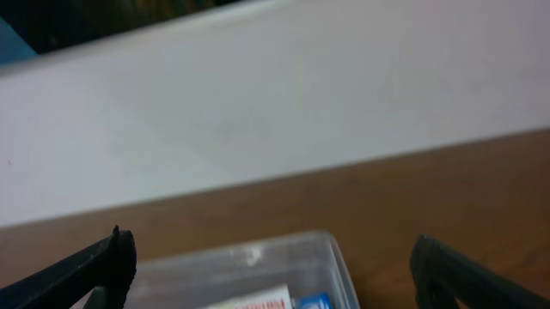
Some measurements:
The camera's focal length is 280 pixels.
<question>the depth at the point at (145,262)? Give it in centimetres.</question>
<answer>Its depth is about 46.5 centimetres.</answer>
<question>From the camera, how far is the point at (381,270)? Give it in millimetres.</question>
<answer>It's roughly 343 millimetres from the lens.</answer>
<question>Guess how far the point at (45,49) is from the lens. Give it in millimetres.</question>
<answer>Estimated at 630 millimetres.</answer>
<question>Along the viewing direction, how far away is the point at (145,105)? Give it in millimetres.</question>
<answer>That's 605 millimetres.</answer>
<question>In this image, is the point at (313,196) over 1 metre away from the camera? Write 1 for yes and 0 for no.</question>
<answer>0</answer>
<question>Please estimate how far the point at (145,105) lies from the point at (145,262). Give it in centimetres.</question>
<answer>32.7 centimetres or so.</answer>
